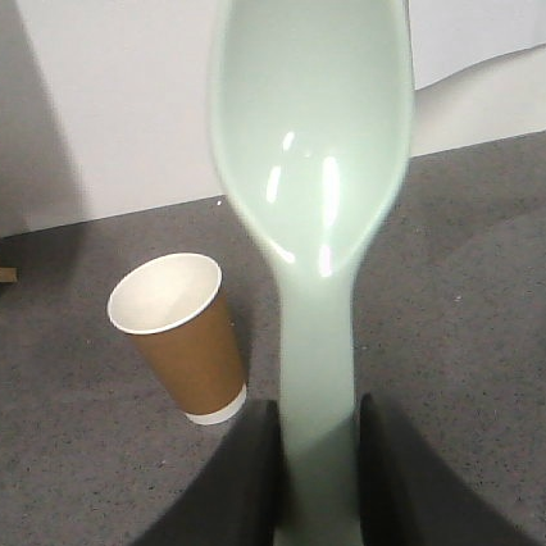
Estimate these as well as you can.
est. length of the cup - 6 inches
the pale mint-green spoon distance from viewpoint - 5 inches
width of the cup - 3 inches
